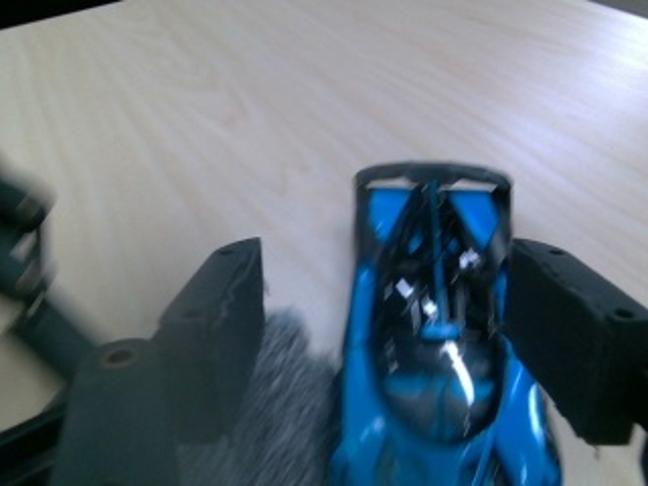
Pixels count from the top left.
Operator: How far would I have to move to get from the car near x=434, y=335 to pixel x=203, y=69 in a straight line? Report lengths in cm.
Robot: Straight line: 29.3 cm.
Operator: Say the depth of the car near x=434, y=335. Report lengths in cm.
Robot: Depth: 14.4 cm.
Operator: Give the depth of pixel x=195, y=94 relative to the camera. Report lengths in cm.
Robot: Depth: 32.2 cm.
